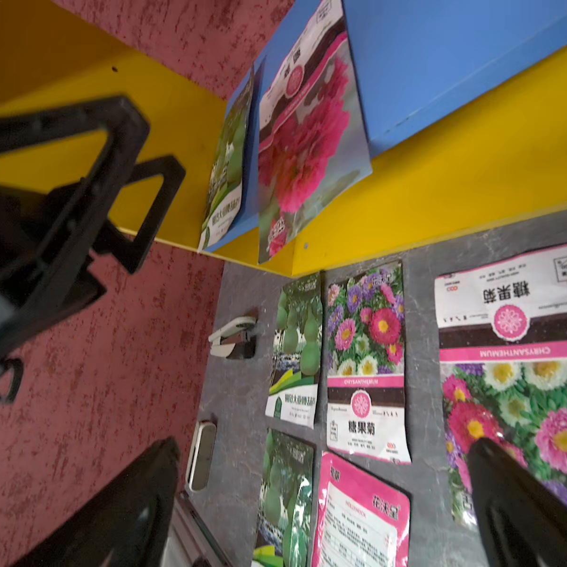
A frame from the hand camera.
- How far am I from the pink-backed bag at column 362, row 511, measured at the fingertips in centimetres? Digits only.
= 25.0
